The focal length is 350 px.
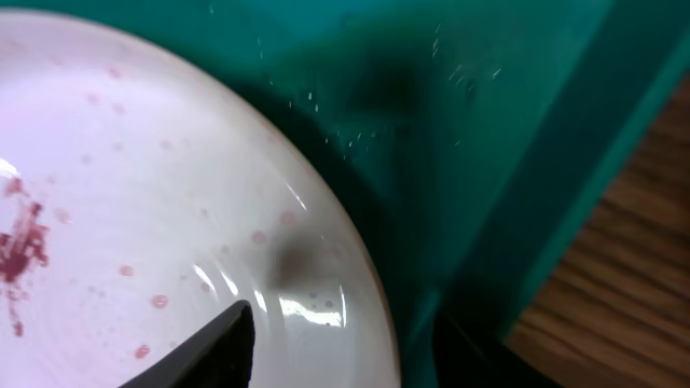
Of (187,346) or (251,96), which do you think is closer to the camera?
(187,346)

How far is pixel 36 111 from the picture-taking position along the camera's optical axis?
0.102m

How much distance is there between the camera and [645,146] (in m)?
0.091

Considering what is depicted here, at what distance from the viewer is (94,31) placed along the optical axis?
0.308 ft

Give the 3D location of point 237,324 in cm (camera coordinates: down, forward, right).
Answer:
(3.1, 8.2, -2.5)

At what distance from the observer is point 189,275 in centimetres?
10.9

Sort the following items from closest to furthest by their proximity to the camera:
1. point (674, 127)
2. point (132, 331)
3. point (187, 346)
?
point (187, 346)
point (674, 127)
point (132, 331)

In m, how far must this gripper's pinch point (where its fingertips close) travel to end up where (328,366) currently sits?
0.024

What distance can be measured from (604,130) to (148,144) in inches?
4.74

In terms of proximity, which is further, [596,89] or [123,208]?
[123,208]

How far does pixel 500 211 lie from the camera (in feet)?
0.316

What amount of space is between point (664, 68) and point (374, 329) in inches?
3.81

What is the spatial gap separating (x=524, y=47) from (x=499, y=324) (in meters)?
0.074

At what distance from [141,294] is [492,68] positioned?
12.5cm

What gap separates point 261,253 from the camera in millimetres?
104

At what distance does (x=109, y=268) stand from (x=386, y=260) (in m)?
0.089

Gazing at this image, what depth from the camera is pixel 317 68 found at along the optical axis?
3.74 inches

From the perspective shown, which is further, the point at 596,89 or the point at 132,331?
the point at 132,331

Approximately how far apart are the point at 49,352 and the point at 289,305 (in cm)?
9.1

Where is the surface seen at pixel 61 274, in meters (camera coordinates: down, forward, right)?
(0.027, 0.115, -0.093)

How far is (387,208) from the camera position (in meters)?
0.102

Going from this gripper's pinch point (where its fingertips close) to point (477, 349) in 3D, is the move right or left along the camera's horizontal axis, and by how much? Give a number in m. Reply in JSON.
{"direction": "right", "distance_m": 0.026}

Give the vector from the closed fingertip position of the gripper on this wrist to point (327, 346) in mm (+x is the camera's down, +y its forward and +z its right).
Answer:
(13, 13, -4)

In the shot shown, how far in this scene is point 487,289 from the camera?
98 millimetres

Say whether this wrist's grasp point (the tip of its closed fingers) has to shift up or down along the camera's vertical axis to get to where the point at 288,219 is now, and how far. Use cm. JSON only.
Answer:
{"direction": "up", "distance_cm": 2.7}

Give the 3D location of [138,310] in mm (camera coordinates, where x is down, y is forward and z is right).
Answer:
(39, 114, -67)

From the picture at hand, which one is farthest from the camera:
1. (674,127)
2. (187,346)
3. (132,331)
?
(132,331)
